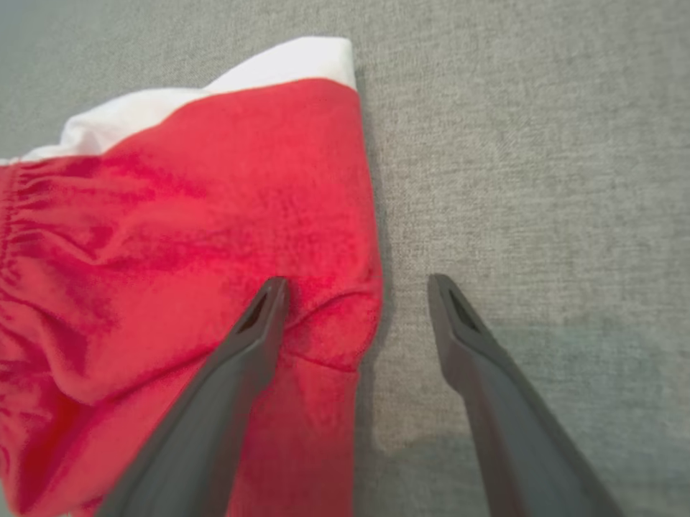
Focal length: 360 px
> Checking: how far is point (424, 207) from my camera right now?
[a] 4 inches
[b] 2 inches
a
> Checking: how far is point (543, 293) from my camera right now?
[a] 4 inches
[b] 1 inch
[c] 2 inches
a
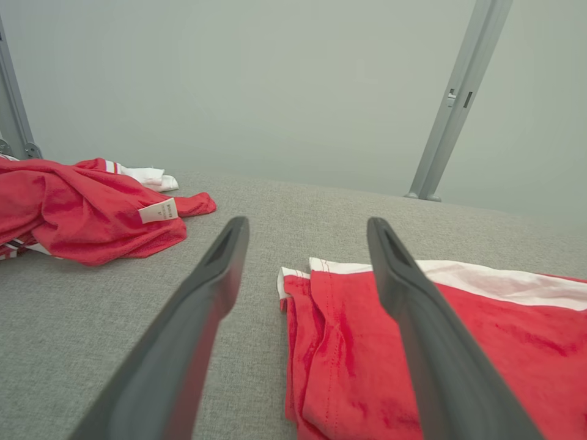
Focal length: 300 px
> Checking: how far is point (195, 317) from my camera right now?
[a] 1 inch
[b] 3 inches
b
> Checking: how far is point (548, 95) from my camera right now?
[a] 16 inches
[b] 25 inches
b
